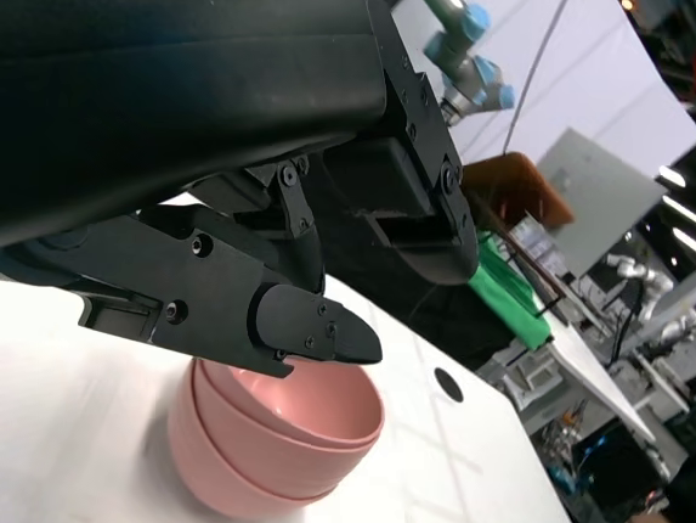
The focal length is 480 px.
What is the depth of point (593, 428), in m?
2.949
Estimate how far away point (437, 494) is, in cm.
46.1
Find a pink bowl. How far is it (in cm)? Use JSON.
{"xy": [295, 468], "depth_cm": 23.8}
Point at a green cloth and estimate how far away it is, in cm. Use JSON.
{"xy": [501, 286], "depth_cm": 107.4}
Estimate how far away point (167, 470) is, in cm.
27.4
